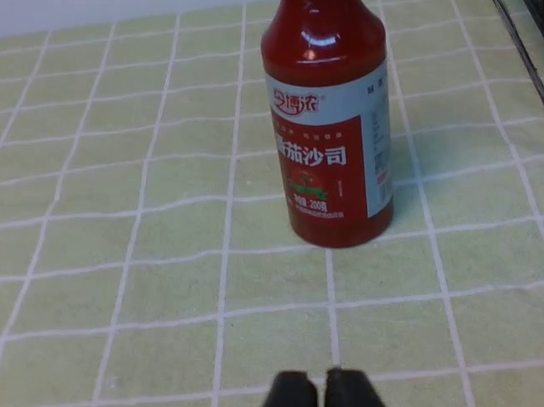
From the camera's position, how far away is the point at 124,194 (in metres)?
0.404

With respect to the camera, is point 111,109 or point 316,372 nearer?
point 316,372

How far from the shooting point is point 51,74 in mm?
526

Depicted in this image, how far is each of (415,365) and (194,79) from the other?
0.270 metres

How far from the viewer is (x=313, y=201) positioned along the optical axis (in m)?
0.332

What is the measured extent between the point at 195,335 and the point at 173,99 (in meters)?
0.201

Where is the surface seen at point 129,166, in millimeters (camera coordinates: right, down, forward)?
(-79, -21, 425)

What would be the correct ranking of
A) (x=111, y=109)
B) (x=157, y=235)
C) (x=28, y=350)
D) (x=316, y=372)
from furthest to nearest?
(x=111, y=109), (x=157, y=235), (x=28, y=350), (x=316, y=372)

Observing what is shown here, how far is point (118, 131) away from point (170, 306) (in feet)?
0.519

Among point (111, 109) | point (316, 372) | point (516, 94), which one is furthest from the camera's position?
point (111, 109)

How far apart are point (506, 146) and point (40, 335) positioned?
9.65 inches

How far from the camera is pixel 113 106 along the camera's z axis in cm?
47.9

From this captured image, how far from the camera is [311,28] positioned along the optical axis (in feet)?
0.942

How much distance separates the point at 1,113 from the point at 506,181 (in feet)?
1.049

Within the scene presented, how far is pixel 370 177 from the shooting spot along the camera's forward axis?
324 millimetres

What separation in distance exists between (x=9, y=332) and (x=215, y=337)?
3.72 inches

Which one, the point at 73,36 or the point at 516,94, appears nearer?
the point at 516,94

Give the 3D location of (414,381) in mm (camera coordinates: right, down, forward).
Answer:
(54, 68, 282)

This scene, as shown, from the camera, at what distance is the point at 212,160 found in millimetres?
417

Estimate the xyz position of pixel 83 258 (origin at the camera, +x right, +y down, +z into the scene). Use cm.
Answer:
(-9.1, 2.7, 36.8)

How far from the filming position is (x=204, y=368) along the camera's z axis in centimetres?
30.3

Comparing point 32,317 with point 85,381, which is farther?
point 32,317

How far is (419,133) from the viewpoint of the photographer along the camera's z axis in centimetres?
40.7
